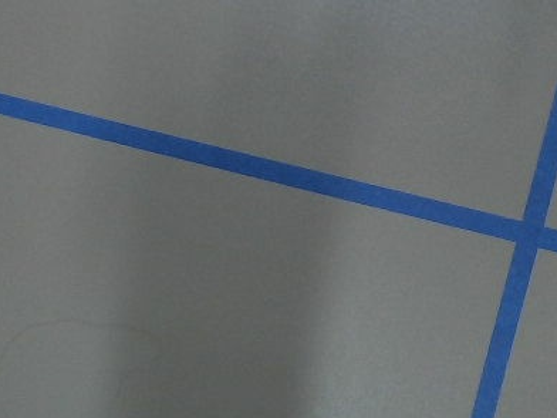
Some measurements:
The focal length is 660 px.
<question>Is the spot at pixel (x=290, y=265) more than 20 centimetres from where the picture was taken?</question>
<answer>yep</answer>
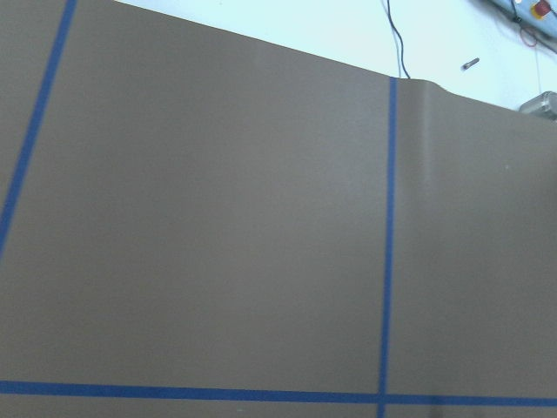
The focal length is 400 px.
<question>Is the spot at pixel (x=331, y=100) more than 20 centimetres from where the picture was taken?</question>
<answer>yep</answer>
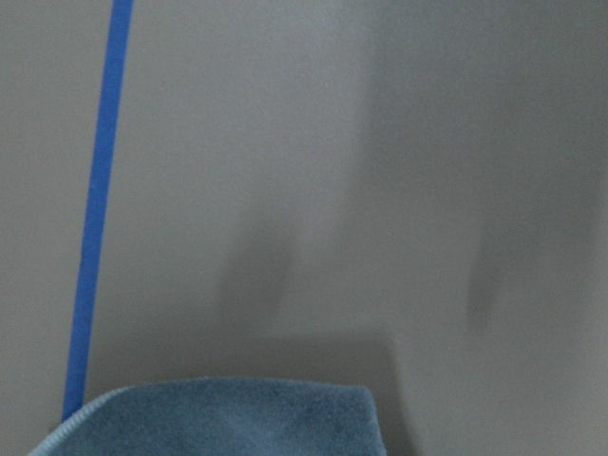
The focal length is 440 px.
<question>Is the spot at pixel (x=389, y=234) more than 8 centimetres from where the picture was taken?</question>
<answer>yep</answer>
